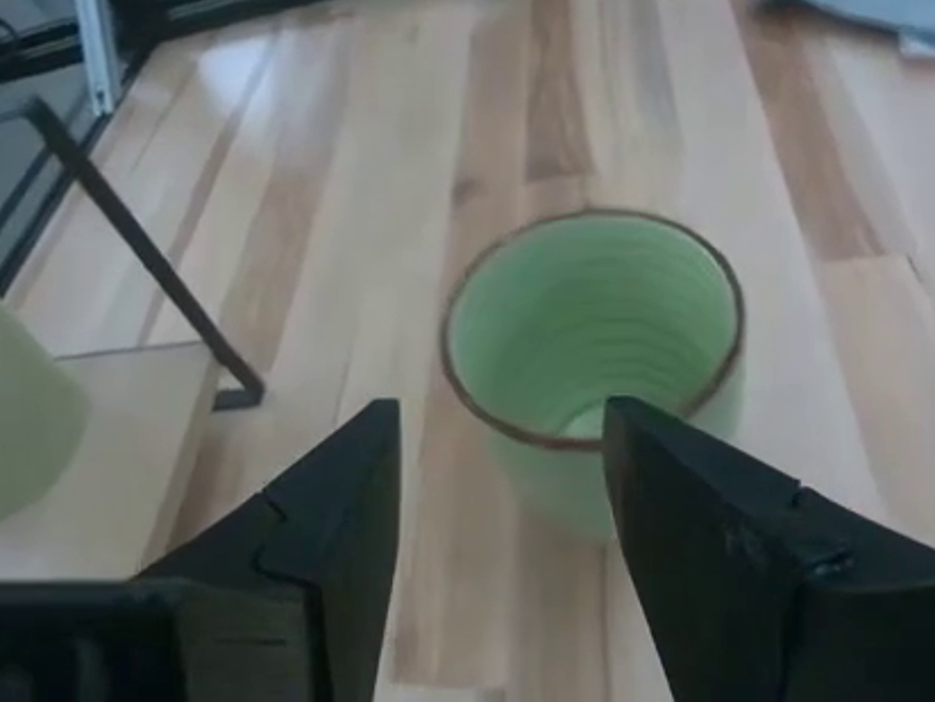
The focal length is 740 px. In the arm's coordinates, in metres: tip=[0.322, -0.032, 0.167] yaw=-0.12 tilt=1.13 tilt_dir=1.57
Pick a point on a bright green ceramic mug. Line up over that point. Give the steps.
Bright green ceramic mug: at (597, 307)
Where the gripper would land: below the image
Offset right in the image ≈ 0.021 m
Offset up in the image ≈ 0.117 m
Image right, in the arm's axes = (cos(yaw), sin(yaw)) = (cos(-0.12), sin(-0.12)) = (0.993, -0.120)
Image up, in the arm's axes = (-sin(yaw), cos(yaw)) = (0.120, 0.993)
Move = offset right · image right + offset up · image up = 0.021 · (0.993, -0.120) + 0.117 · (0.120, 0.993) = (0.035, 0.114) m
Target = tip + move = (0.322, -0.032) + (0.035, 0.114) = (0.357, 0.082) m
Distance to move = √(0.035² + 0.114²) = 0.119 m
Lined up to begin with (within 0.02 m)? 0.119 ≥ 0.02, so no
